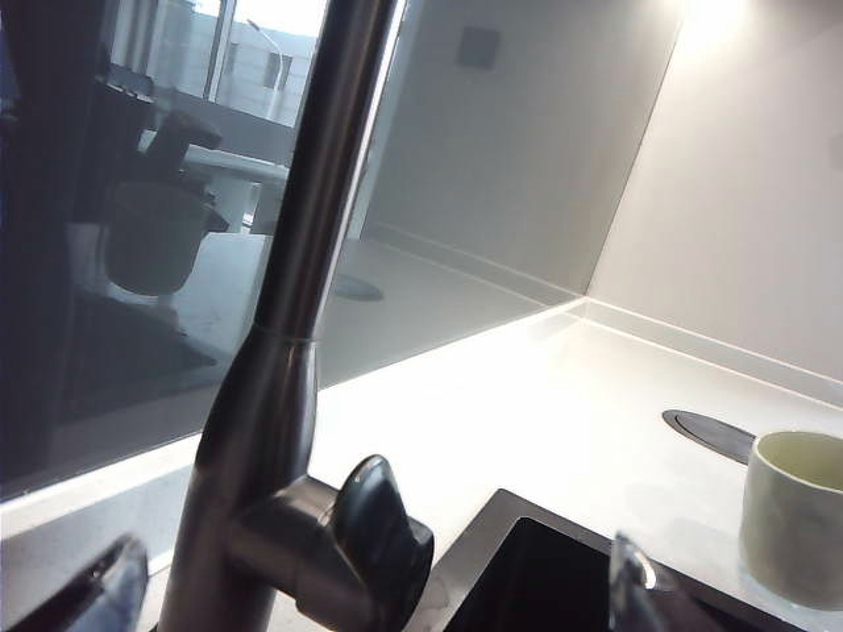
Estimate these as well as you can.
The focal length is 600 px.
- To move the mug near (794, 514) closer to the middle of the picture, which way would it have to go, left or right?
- Left
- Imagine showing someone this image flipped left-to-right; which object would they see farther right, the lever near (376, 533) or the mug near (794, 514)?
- The lever
